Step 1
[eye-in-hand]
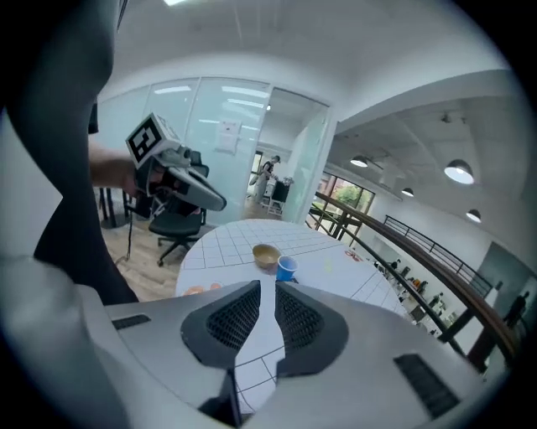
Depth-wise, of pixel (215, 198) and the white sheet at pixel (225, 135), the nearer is pixel (215, 198).
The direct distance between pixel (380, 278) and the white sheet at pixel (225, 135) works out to 2.22 metres.
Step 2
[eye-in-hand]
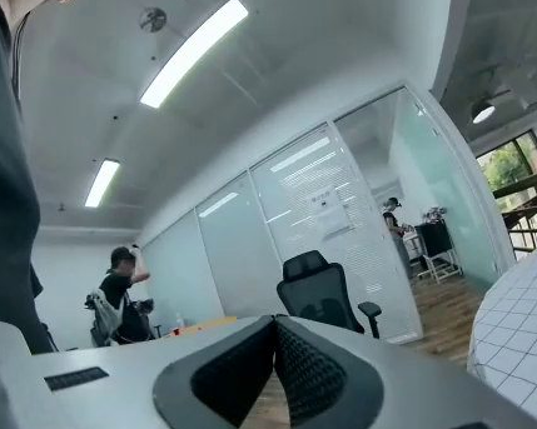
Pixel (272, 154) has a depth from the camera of 2.17 metres.
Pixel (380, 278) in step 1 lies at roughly 0.52 metres from the camera.
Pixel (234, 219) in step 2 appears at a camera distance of 2.35 metres.
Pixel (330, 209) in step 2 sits 1.79 metres from the camera.
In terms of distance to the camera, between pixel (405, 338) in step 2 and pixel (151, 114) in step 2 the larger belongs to pixel (151, 114) in step 2.
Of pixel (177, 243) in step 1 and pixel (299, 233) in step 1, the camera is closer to pixel (299, 233) in step 1.
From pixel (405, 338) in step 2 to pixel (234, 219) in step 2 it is 2.27 metres.
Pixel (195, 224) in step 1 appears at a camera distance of 1.17 metres.
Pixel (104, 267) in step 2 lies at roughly 3.12 metres from the camera.
